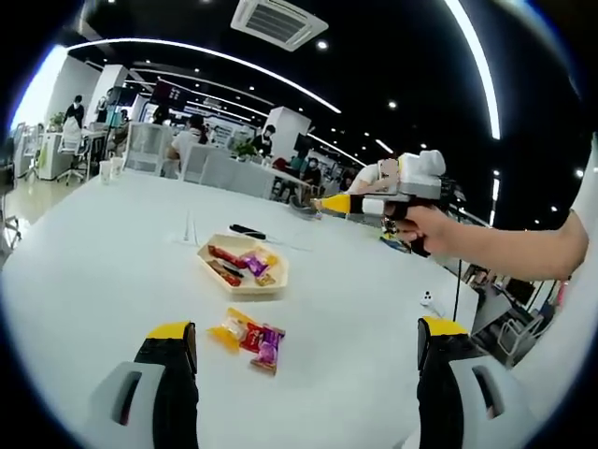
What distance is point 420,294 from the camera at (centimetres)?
About 69.8 cm.

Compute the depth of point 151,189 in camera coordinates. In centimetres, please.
I'd estimate 61.2 cm.

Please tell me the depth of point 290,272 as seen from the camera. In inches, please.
19.9 in or so.

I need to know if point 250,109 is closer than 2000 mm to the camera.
No.

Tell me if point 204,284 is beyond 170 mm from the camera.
Yes.

